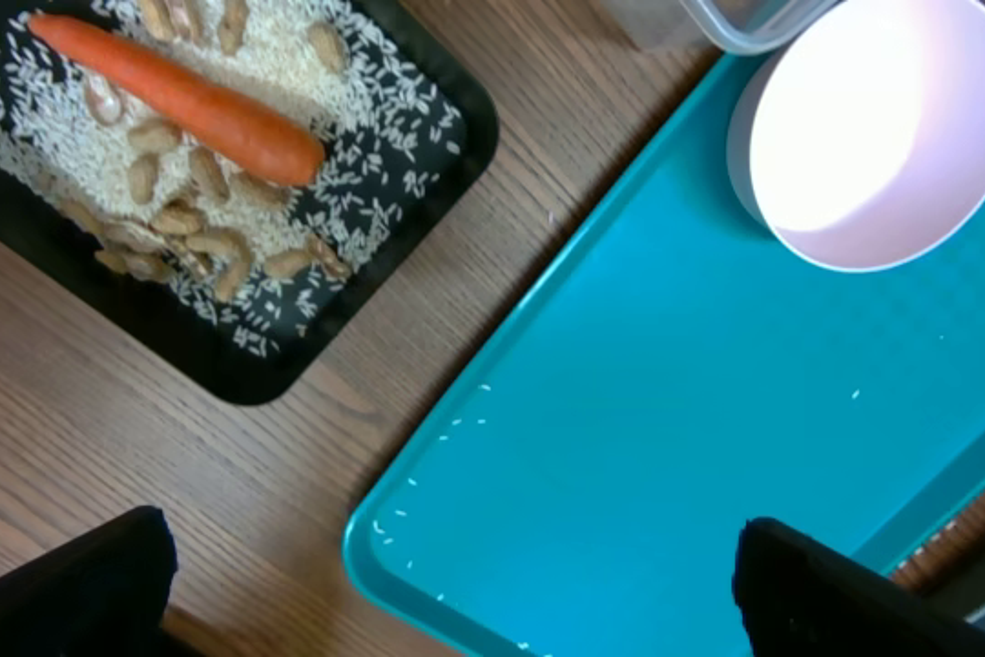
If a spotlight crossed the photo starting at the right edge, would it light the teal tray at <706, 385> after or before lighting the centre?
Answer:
Before.
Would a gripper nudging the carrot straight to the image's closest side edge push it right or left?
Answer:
Left.
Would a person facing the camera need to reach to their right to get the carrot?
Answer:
Yes.
